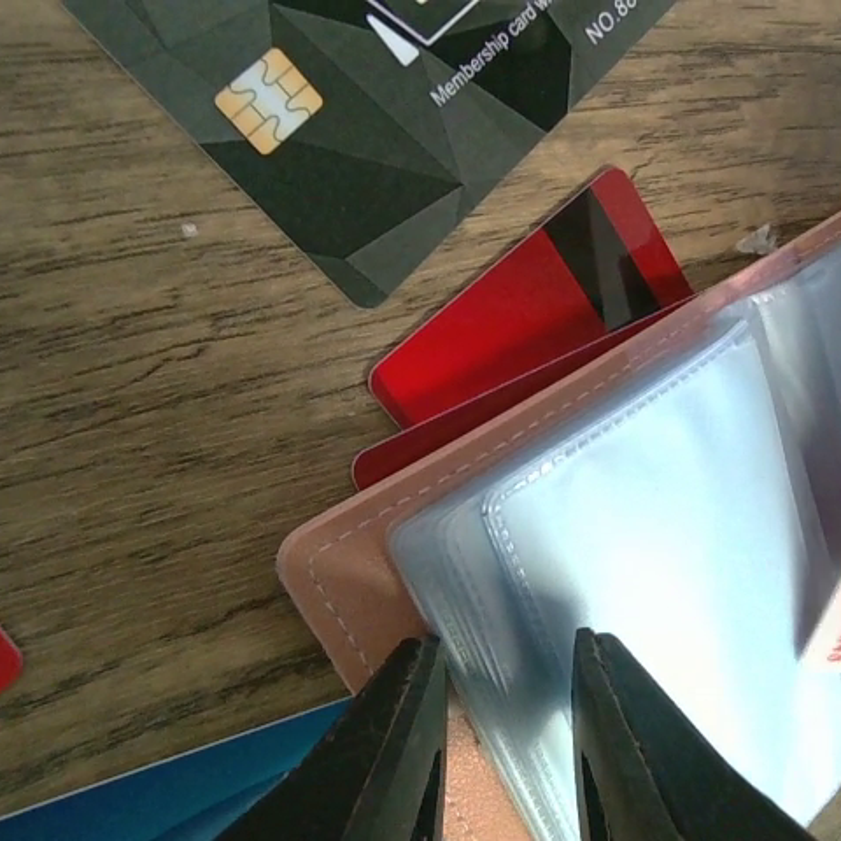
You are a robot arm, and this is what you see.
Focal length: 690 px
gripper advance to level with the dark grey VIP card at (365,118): 1 inch
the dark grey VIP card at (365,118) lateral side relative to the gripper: Left
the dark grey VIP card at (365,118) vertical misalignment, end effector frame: 70 mm up
